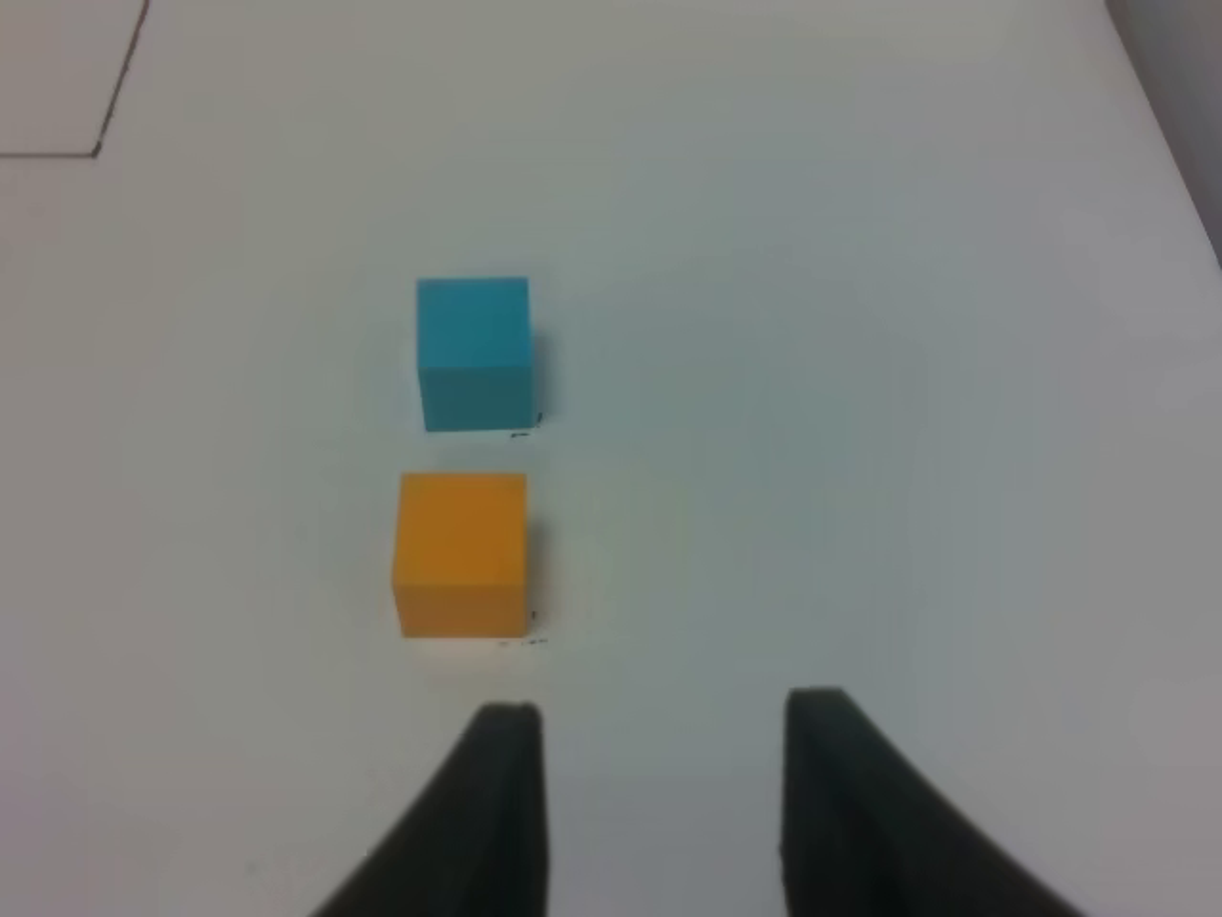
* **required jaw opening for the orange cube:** 41 millimeters
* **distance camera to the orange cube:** 361 millimeters
